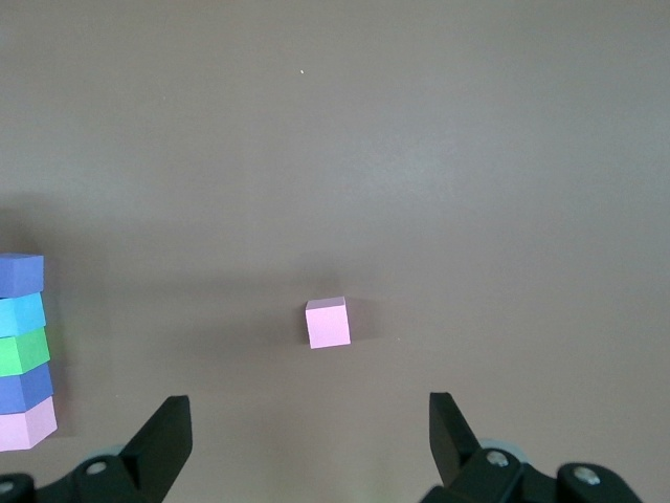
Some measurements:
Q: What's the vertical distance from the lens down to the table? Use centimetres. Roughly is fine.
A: ~65 centimeters.
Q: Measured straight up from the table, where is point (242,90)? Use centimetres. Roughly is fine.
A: ~0 centimeters.
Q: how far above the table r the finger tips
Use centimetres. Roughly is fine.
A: ~49 centimeters.
